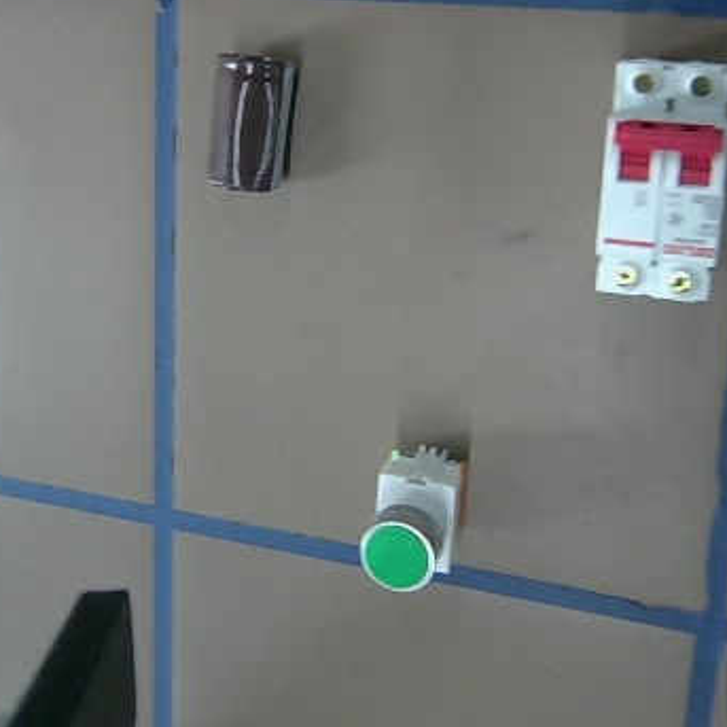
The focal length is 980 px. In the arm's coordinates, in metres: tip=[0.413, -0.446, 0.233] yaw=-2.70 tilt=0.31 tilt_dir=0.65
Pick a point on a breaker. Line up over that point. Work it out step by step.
Breaker: at (668, 136)
Spot straight below the gripper: (562, 306)
Gap right in the image ≈ 0.036 m
Gap up in the image ≈ 0.070 m
Image right, in the arm's axes = (cos(yaw), sin(yaw)) = (cos(-2.70), sin(-2.70)) = (-0.904, -0.427)
Image up, in the arm's axes = (-sin(yaw), cos(yaw)) = (0.427, -0.904)
Move = gap right * image right + gap up * image up = 0.036 * (-0.904, -0.427) + 0.070 * (0.427, -0.904) = (-0.003, -0.079) m
Target = tip + move = (0.413, -0.446) + (-0.003, -0.079) = (0.410, -0.525) m
Distance to move = sqrt((-0.003)^2 + (-0.079)^2) = 0.079 m
Lined up before moving (within 0.02 m)? 0.079 >= 0.02, so no
